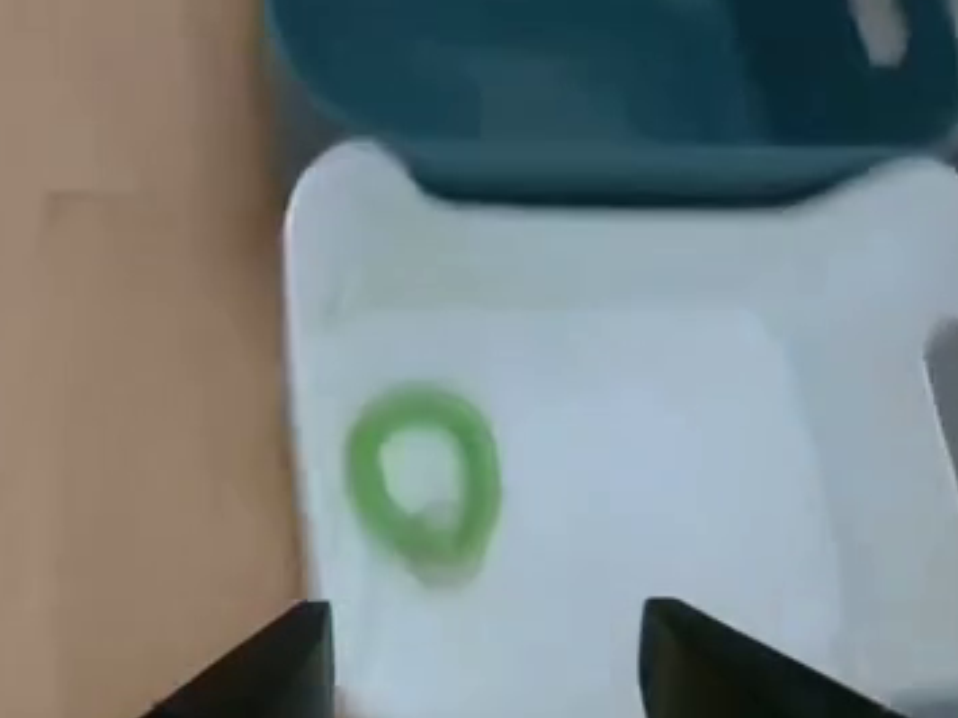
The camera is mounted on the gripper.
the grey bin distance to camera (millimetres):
306
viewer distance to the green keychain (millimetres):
255
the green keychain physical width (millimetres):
44
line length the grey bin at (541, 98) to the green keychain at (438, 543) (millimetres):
166
